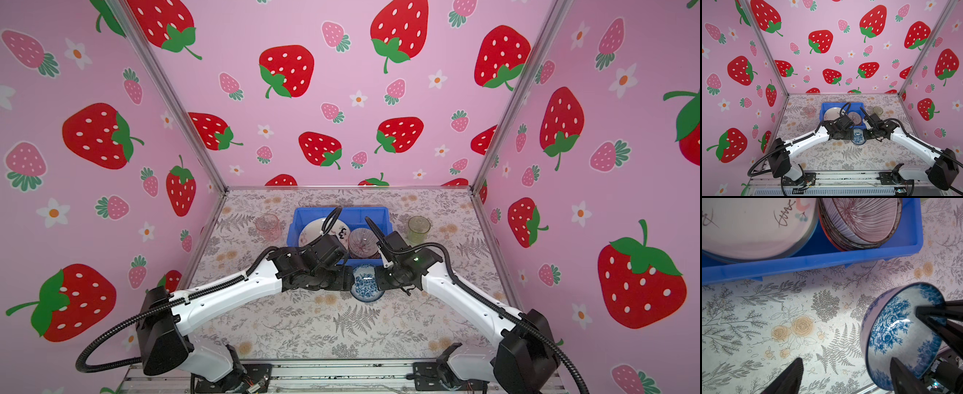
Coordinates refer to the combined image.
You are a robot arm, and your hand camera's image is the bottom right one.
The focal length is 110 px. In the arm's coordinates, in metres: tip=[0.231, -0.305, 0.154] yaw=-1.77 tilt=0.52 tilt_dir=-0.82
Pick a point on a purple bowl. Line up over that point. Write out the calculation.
Purple bowl: pixel (861, 218)
Where the gripper would land: (824, 323)
Offset right in the picture: about 0.054 m
Offset up in the picture: about 0.173 m
Picture right, in the arm's axes = (cos(yaw), sin(yaw)) = (cos(-1.77), sin(-1.77)) = (-0.198, -0.980)
Picture up, in the arm's axes = (-sin(yaw), cos(yaw)) = (0.980, -0.198)
Move = offset right * picture right + offset up * picture up = 0.054 * (-0.198, -0.980) + 0.173 * (0.980, -0.198) = (0.159, -0.087) m
Target = tip + move = (0.231, -0.305) + (0.159, -0.087) = (0.390, -0.392) m
Distance to move = sqrt(0.159^2 + (-0.087)^2) = 0.181 m
Lined up before moving (within 0.02 m)? 0.181 >= 0.02, so no
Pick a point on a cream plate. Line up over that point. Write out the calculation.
Cream plate: pixel (745, 228)
Where the gripper would land: (824, 323)
Offset right in the picture: about -0.112 m
Offset up in the picture: about 0.144 m
Picture right, in the arm's axes = (cos(yaw), sin(yaw)) = (cos(-1.77), sin(-1.77)) = (-0.198, -0.980)
Picture up, in the arm's axes = (-sin(yaw), cos(yaw)) = (0.980, -0.198)
Move = offset right * picture right + offset up * picture up = -0.112 * (-0.198, -0.980) + 0.144 * (0.980, -0.198) = (0.163, 0.081) m
Target = tip + move = (0.231, -0.305) + (0.163, 0.081) = (0.394, -0.224) m
Distance to move = sqrt(0.163^2 + 0.081^2) = 0.182 m
Lined up before moving (within 0.02 m)? 0.182 >= 0.02, so no
